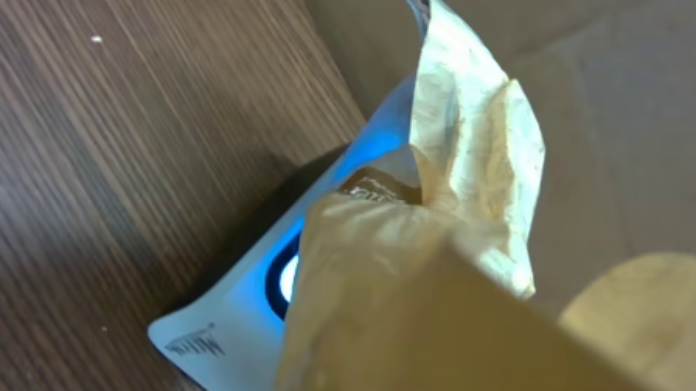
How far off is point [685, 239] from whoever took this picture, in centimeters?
I'd say 24.1 cm.
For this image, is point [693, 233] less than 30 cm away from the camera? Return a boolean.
True
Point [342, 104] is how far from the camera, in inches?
It's roughly 12.9 in from the lens.
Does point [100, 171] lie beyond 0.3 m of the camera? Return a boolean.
False
